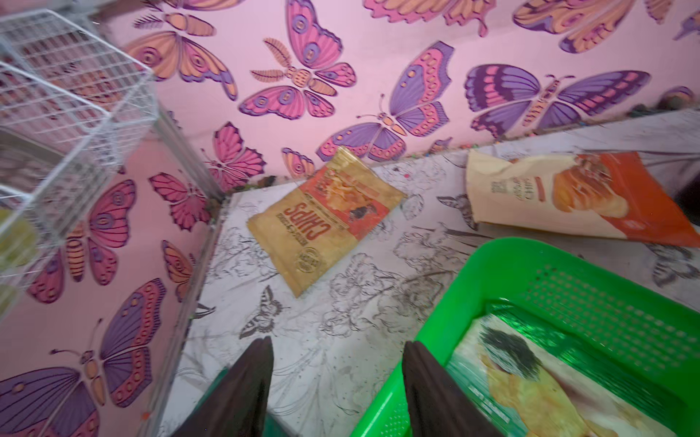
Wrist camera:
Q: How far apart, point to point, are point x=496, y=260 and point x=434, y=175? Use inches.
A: Best guess: 10.3in.
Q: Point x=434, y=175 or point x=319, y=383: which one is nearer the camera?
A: Point x=319, y=383 is closer.
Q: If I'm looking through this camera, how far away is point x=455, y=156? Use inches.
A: It's about 21.8in away.
